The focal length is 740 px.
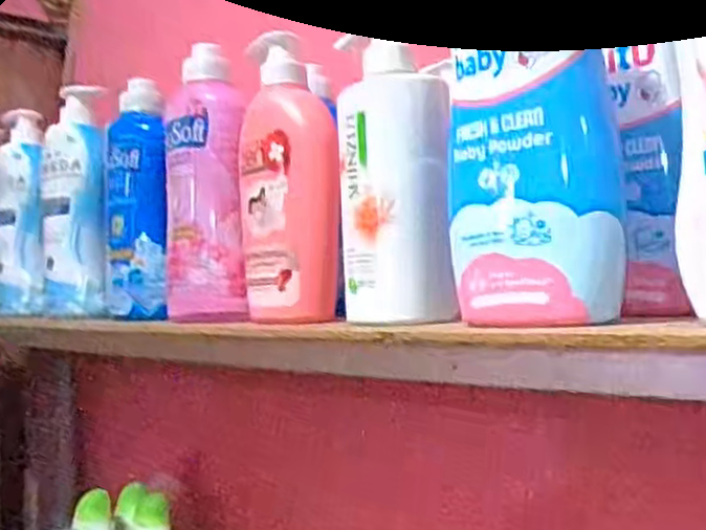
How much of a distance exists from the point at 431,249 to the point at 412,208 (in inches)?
1.08

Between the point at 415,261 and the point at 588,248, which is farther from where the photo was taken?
the point at 415,261

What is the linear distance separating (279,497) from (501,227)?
54.8 centimetres

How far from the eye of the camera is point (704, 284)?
12.42 inches

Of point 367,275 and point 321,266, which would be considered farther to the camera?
point 321,266

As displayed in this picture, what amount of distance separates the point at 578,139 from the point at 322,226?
0.215 metres

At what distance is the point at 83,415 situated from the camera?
1279 millimetres

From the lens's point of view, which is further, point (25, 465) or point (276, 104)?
point (25, 465)

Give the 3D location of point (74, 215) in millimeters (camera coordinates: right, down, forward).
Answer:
(-304, -54, 806)

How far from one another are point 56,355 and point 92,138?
57.7 centimetres

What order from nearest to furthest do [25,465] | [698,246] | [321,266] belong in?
[698,246]
[321,266]
[25,465]

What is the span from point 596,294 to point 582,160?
6.8 cm

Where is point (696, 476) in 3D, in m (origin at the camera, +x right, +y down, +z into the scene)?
(0.250, 0.154, 0.538)

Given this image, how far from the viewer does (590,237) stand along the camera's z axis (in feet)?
1.169

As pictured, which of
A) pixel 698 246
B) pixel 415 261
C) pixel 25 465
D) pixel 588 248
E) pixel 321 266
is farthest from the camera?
pixel 25 465

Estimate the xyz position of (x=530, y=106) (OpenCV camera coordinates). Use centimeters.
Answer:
(8.8, -7.9, 36.8)

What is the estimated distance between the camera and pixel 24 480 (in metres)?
1.183

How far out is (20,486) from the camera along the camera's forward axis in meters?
1.175

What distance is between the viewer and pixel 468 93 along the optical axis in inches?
15.36

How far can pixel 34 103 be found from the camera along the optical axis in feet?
4.908

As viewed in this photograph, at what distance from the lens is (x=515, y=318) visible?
375 millimetres

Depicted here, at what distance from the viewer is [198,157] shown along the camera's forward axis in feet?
1.995

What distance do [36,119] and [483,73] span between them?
2.466ft
